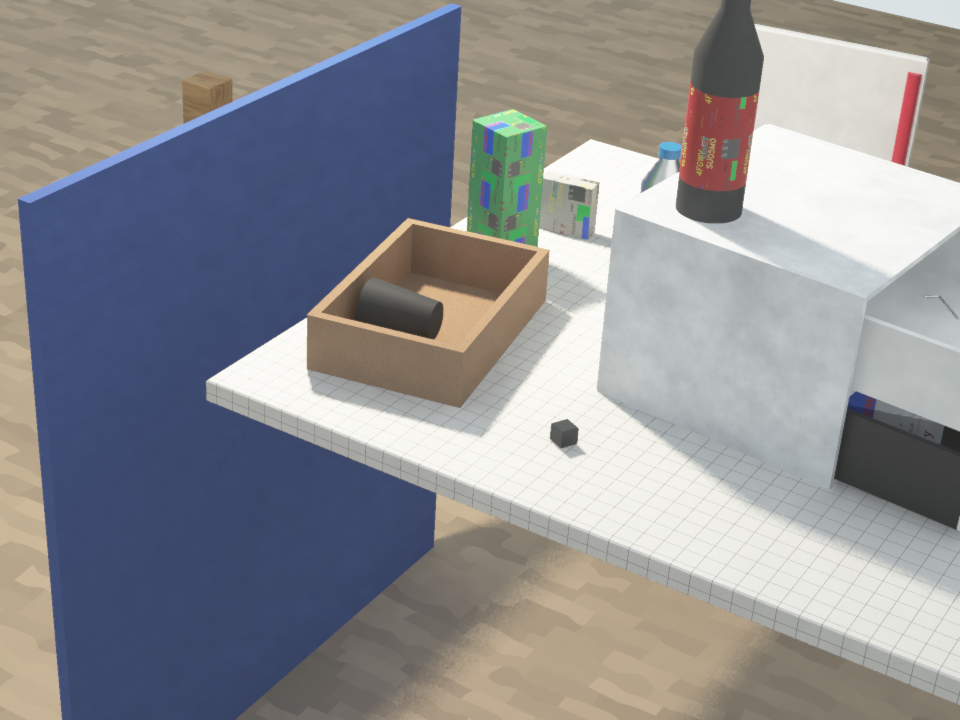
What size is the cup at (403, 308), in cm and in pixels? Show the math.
True size ≈ 10.5 cm
Edge pixels: (359, 297), (442, 318)
Size in pixels = √((442 − 359)² + (318 − 297)²) = 86 px
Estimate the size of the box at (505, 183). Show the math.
True size ≈ 17.1 cm
Edge pixels: (501, 238), (511, 110)
Size in pixels = √((511 − 501)² + (238 − 110)²) = 128 px
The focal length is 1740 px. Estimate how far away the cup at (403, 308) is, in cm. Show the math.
Distance from the camera = focal length × true size / size in pixels = 1740 × 10.5 / 86 = 212.4 cm
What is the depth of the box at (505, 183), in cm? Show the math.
Distance from the camera = focal length × true size / size in pixels = 1740 × 17.1 / 128 = 232.5 cm
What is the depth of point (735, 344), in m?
1.935
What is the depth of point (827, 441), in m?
1.908
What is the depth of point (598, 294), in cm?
230.7
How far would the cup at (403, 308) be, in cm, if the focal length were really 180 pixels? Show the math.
Distance from the camera = focal length × true size / size in pixels = 180 × 10.5 / 86 = 22.0 cm
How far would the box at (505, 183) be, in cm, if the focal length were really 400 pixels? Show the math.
Distance from the camera = focal length × true size / size in pixels = 400 × 17.1 / 128 = 53.4 cm
